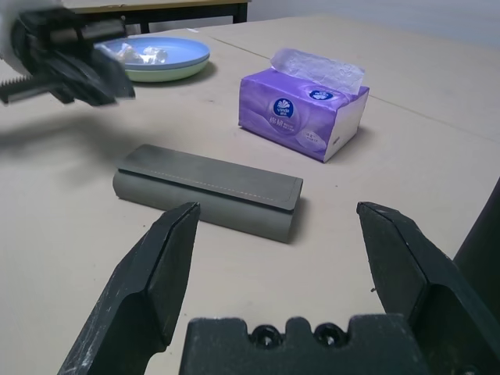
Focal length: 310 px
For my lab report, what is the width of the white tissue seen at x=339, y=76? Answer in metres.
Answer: 0.027
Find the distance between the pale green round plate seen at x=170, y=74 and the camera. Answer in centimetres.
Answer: 47.5
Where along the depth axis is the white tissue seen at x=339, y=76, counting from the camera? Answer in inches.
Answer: 12.9
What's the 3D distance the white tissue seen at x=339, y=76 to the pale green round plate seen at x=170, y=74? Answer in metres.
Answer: 0.268
